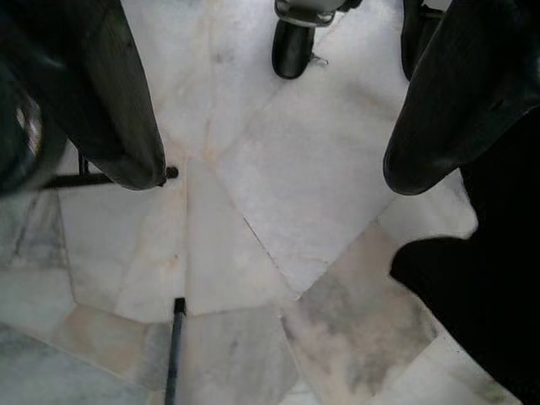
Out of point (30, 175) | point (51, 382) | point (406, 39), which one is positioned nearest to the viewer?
point (30, 175)

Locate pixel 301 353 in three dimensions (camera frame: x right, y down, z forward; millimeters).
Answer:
(70, 317, 739)

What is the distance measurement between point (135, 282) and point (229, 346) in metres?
0.242

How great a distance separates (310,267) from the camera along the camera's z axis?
699 millimetres

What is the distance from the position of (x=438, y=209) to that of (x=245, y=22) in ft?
1.716

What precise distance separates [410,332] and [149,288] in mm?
573

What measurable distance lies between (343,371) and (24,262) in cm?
71.3

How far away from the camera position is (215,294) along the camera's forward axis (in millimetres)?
702

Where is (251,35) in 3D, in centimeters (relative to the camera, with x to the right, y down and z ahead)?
(-3.4, -31.6, 60.6)

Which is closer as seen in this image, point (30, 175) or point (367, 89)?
point (30, 175)

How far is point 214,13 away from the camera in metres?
0.595

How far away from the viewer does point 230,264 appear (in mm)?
690

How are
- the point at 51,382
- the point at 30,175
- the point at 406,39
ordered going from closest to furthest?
the point at 30,175, the point at 406,39, the point at 51,382

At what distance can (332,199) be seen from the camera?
673 millimetres

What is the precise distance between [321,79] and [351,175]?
0.626 feet

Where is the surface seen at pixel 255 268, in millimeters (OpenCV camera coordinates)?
(-30, 123, 694)

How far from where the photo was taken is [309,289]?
0.709m

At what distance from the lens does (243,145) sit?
2.116 ft

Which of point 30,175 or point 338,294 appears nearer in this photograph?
point 30,175

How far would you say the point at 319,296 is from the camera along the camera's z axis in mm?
713

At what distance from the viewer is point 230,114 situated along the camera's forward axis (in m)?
0.633

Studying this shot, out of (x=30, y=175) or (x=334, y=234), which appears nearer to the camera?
(x=30, y=175)

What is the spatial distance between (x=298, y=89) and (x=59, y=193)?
0.501 metres
